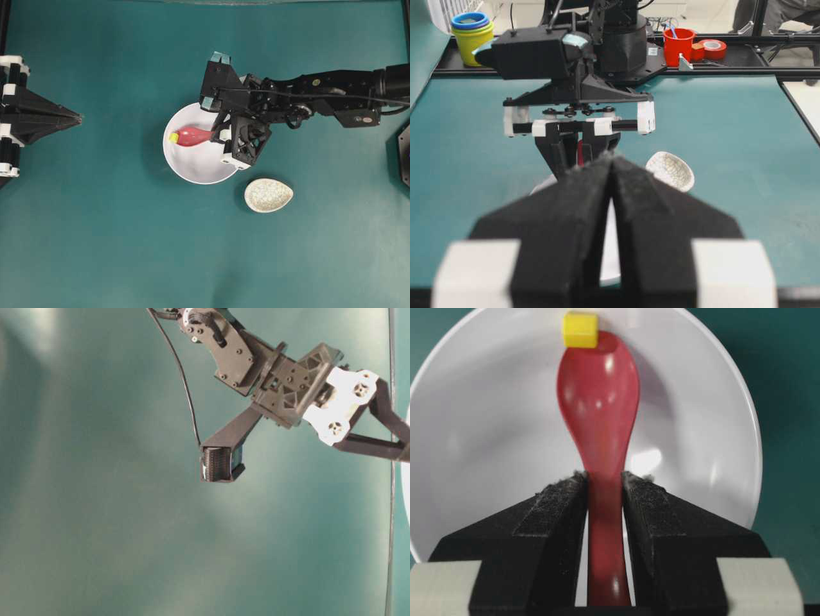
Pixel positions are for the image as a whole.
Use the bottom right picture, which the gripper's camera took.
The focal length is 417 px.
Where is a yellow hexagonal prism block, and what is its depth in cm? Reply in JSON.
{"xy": [580, 330], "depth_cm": 18.8}
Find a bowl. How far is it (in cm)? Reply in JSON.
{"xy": [487, 437], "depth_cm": 21.2}
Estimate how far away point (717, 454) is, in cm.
18.3
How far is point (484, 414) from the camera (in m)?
0.208
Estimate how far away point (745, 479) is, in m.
0.166
